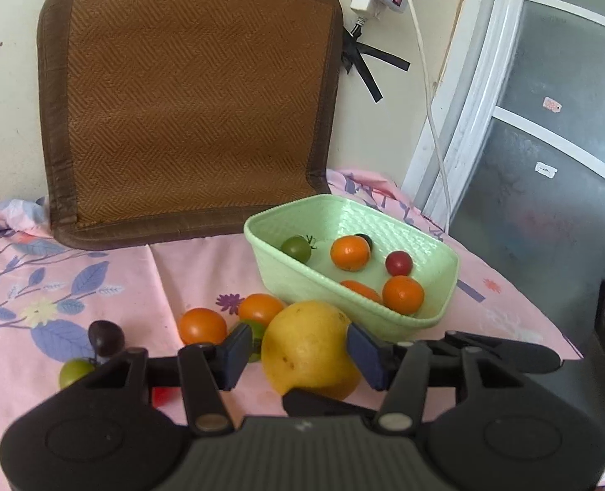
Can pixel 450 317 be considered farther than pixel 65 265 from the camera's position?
Yes

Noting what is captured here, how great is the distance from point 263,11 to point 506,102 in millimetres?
447

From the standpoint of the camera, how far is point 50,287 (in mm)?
195

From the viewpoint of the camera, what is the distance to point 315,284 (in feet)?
0.71

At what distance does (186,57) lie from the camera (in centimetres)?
28.5

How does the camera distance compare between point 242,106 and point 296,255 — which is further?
point 242,106

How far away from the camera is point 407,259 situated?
31.5 cm

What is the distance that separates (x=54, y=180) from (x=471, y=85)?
704 mm

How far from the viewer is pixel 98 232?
270mm

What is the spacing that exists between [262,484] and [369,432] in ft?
0.08

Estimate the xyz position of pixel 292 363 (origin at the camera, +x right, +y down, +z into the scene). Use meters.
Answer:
(-0.005, 0.059, 0.149)

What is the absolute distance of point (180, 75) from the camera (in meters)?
0.29

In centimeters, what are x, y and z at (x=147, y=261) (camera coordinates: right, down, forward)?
(-14.2, 1.4, 26.0)

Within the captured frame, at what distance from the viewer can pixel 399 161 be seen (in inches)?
23.67

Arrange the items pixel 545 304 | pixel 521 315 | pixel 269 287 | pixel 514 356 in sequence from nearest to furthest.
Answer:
pixel 514 356 → pixel 269 287 → pixel 521 315 → pixel 545 304

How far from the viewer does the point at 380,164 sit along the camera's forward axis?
57.7 cm

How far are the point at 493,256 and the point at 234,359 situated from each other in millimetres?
564

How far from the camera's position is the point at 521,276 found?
0.47m

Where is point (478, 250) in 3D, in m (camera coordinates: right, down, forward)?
(0.344, 0.006, 0.539)

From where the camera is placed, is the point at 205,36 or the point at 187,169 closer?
the point at 205,36

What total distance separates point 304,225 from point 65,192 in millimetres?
288

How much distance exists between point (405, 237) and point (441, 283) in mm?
79

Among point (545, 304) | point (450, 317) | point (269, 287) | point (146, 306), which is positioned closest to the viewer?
point (146, 306)
